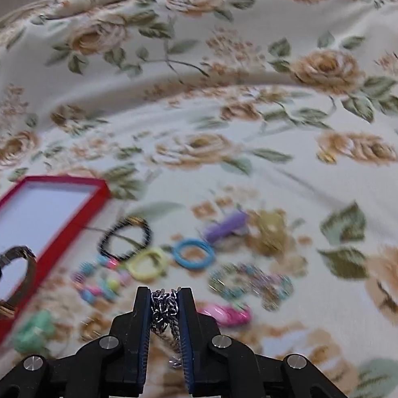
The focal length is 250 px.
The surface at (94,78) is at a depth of 0.553 meters.
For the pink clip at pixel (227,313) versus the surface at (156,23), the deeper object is the surface at (156,23).
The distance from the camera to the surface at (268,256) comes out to 0.223 meters.
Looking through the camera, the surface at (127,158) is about 0.423 meters away.
